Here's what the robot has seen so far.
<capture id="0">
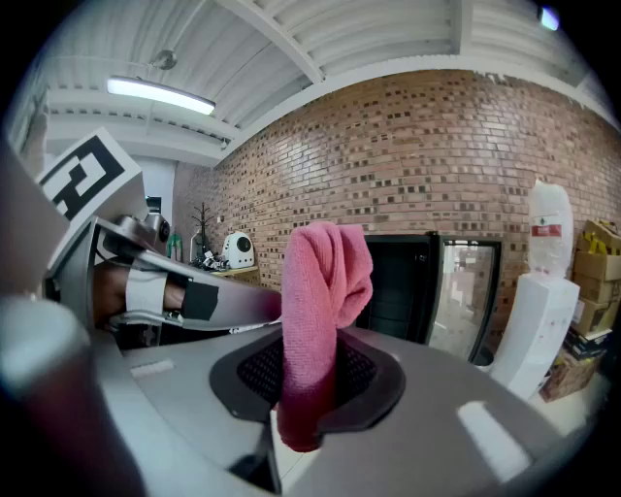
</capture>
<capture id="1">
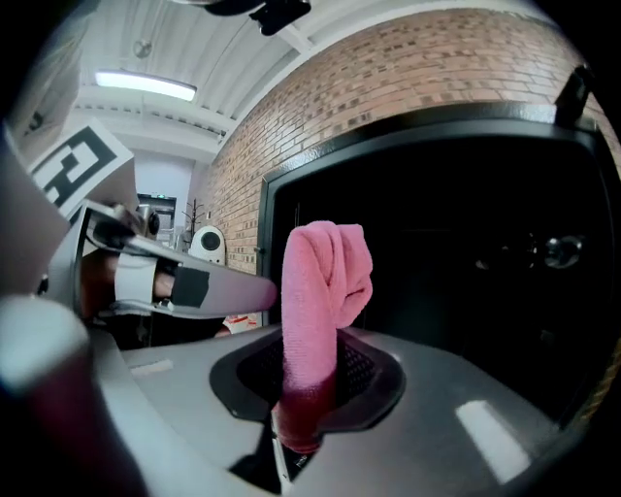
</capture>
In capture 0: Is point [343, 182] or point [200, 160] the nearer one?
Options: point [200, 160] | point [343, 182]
point [343, 182]
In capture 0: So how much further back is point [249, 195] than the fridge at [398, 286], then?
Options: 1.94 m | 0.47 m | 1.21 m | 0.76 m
0.76 m
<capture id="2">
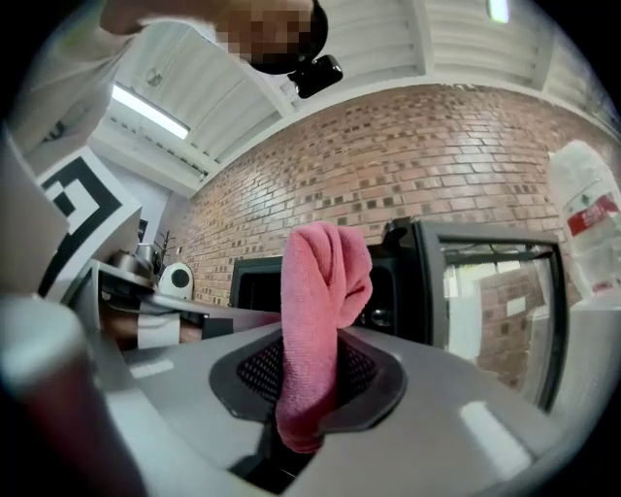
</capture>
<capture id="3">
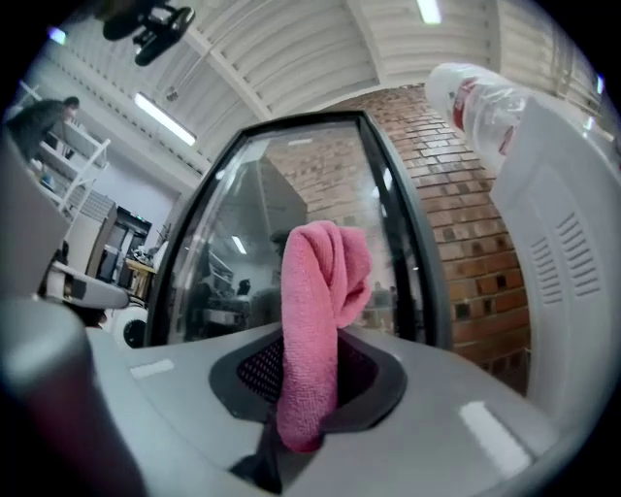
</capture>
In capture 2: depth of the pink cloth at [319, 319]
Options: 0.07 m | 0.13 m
0.07 m
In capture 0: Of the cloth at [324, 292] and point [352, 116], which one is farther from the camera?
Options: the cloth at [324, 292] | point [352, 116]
point [352, 116]
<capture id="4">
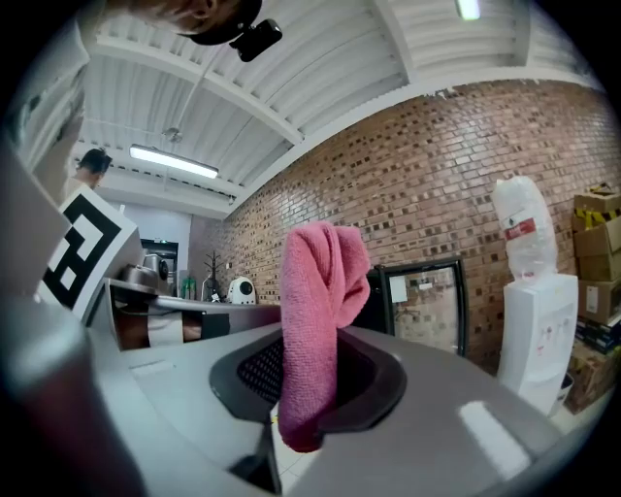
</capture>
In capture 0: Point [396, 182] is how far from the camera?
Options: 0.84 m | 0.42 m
0.84 m
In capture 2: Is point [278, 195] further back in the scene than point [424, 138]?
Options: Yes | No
Yes
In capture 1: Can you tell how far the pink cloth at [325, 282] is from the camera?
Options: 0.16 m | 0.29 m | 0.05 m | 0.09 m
0.09 m
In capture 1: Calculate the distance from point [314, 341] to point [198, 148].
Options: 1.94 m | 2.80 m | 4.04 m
2.80 m
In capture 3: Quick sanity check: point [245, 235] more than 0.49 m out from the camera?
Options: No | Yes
No
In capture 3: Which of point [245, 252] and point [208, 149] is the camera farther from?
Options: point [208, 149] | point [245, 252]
point [208, 149]
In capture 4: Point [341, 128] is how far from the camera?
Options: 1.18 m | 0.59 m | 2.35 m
1.18 m
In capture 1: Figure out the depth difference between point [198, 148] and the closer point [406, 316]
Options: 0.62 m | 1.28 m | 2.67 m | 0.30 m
1.28 m
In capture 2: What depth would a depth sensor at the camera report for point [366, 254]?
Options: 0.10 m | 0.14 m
0.10 m
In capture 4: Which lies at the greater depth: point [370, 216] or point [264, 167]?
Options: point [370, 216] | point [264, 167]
point [264, 167]
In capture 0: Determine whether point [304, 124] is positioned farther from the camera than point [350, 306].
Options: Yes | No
Yes
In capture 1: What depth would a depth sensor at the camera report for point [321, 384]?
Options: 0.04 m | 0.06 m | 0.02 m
0.06 m
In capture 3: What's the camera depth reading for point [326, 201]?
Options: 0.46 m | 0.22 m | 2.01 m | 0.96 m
0.22 m
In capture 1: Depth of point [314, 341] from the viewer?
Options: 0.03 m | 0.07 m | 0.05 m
0.07 m
